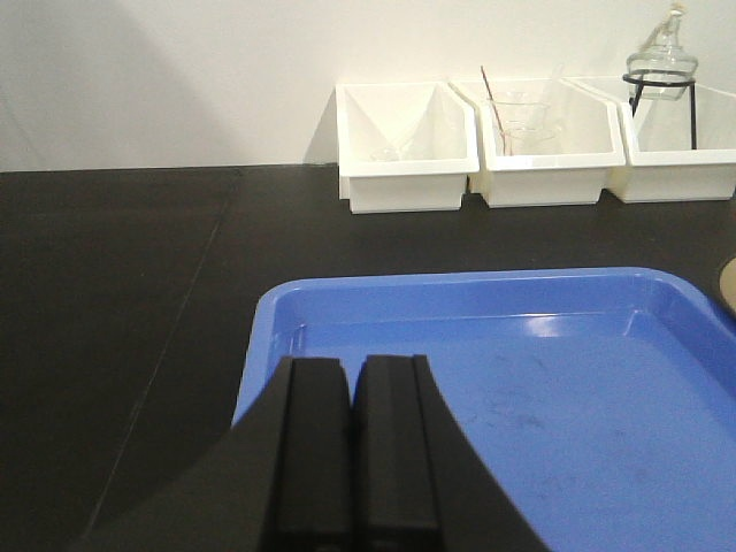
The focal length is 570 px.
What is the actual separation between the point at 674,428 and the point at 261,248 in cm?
39.6

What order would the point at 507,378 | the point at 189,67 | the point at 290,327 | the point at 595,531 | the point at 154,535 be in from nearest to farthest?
1. the point at 154,535
2. the point at 595,531
3. the point at 507,378
4. the point at 290,327
5. the point at 189,67

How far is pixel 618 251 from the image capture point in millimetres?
557

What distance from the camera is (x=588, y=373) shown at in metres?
0.401

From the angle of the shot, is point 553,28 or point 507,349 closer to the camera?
point 507,349

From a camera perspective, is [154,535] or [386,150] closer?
[154,535]

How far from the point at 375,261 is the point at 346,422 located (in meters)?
0.467

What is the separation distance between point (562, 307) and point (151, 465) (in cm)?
32.7

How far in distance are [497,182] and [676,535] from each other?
433mm

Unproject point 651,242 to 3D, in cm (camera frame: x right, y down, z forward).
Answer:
(29.8, -1.1, 57.0)

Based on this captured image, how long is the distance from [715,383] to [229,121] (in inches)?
25.88

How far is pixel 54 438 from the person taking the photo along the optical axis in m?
0.359

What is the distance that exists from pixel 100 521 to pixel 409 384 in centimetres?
27.5

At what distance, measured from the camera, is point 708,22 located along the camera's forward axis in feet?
2.574

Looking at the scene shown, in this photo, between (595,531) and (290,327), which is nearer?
(595,531)

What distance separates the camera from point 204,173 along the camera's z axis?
0.809 metres

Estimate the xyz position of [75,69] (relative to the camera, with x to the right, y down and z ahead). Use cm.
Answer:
(-37.4, -24.5, 76.2)

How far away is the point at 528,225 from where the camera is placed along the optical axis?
2.019ft

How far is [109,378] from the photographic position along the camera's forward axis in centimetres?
40.9

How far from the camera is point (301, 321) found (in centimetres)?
45.2

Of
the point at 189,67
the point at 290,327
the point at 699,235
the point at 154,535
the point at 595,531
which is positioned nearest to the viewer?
the point at 154,535

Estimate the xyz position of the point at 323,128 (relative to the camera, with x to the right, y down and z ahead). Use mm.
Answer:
(-44, -180, 815)

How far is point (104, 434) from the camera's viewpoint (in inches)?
14.22
